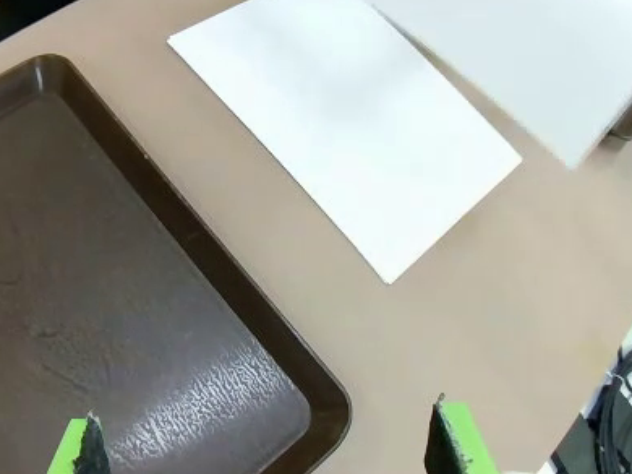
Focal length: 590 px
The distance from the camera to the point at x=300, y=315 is 44.6 centimeters.
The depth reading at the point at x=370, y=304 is 46.5 centimeters.
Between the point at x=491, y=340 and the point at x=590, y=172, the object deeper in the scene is the point at x=590, y=172.
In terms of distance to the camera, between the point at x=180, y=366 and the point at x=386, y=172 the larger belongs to the point at x=386, y=172.
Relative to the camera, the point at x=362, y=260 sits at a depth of 47.8 centimeters.
